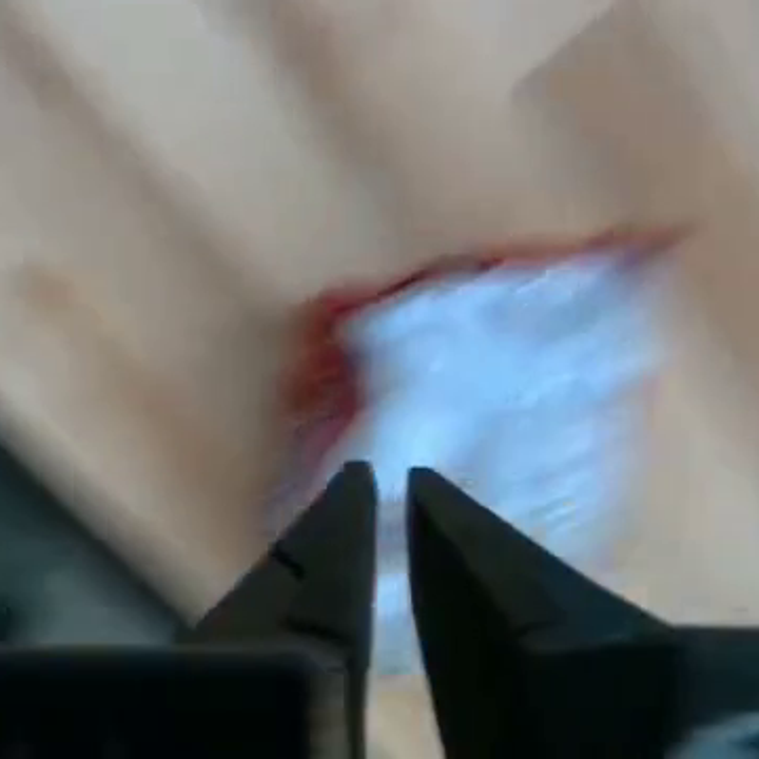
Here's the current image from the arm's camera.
I need to center on the red-and-white noodle packet near x=500, y=401. Shift left or right?
Answer:
Right
How far in the gripper's pointing direction does the red-and-white noodle packet near x=500, y=401 lie beyond the fingertips? Roughly is fine. Spell it out.
Answer:
Ninety millimetres
